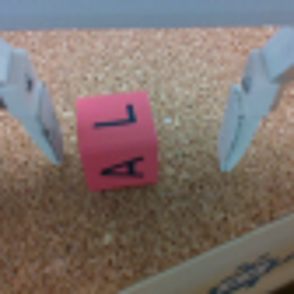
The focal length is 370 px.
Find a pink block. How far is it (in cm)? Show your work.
Position in the image: (117, 134)
Endpoints: (111, 94), (123, 184)
Size in pixels = sqrt((123 - 111)^2 + (184 - 94)^2) = 91 px
True size: about 4.4 cm
Distance from the camera = focal length * true size / size in pixels = 370 * 4.4 / 91 = 17.9 cm
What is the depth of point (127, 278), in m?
0.162
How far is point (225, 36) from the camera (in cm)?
26.2
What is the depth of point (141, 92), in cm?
18.0
